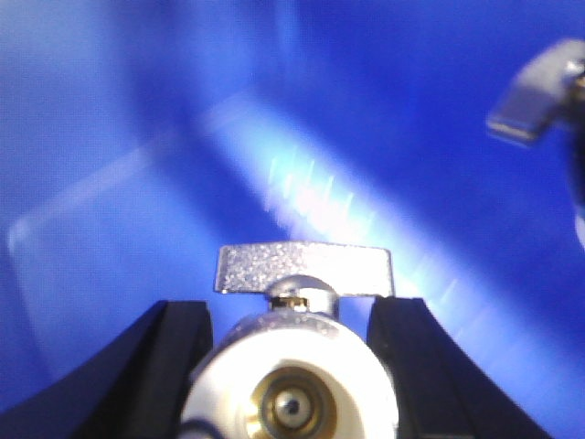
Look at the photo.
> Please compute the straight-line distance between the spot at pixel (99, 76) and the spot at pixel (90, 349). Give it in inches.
About 7.3 in.
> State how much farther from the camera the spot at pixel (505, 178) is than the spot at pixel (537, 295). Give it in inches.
It's 1.8 in farther away.
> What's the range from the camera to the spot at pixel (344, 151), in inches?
14.9 in or so.
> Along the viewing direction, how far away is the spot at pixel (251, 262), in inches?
4.4 in.
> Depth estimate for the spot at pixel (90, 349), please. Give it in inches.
Roughly 11.7 in from the viewpoint.
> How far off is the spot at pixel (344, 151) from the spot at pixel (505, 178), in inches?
About 4.8 in apart.
